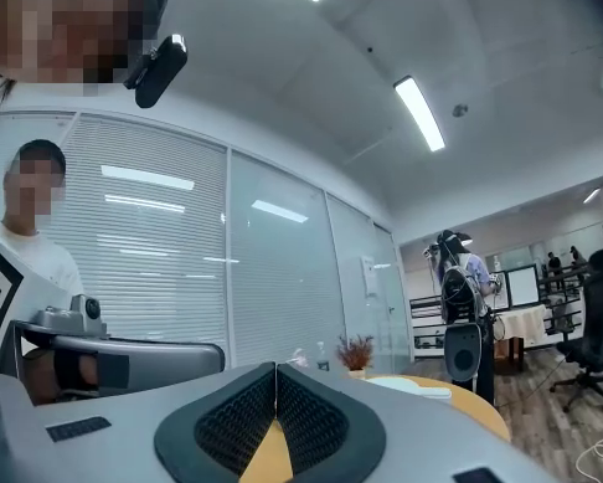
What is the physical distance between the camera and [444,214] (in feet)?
9.353

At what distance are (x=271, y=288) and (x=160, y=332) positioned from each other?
0.679 metres

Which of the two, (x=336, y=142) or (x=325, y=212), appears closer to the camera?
(x=325, y=212)

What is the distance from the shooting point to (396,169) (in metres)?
3.406

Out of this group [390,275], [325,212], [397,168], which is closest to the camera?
[325,212]

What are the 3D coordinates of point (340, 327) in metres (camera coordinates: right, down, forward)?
(0.351, 0.725, 1.505)

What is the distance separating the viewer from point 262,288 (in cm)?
110.1

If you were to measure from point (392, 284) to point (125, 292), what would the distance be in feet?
9.860

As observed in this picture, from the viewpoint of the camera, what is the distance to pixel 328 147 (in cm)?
254.6

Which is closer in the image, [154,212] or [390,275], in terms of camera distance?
[154,212]

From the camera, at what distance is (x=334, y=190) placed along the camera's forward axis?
2.195 metres

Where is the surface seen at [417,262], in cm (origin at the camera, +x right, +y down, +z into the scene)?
(299.0, 46.3, 450.6)

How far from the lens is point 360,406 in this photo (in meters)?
0.062

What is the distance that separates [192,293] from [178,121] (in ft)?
4.042

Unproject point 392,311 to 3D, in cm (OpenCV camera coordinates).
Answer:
(130.3, 93.3, 242.3)

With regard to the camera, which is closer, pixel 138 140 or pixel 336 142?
pixel 138 140

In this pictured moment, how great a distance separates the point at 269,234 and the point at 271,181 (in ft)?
1.556

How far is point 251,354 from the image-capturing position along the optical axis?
2.931 ft

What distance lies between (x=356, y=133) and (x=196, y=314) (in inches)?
121.77

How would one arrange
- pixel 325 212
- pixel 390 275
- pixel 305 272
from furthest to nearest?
pixel 390 275 → pixel 325 212 → pixel 305 272

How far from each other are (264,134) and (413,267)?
15.165 ft

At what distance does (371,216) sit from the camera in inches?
108.11

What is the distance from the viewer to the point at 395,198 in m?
3.496
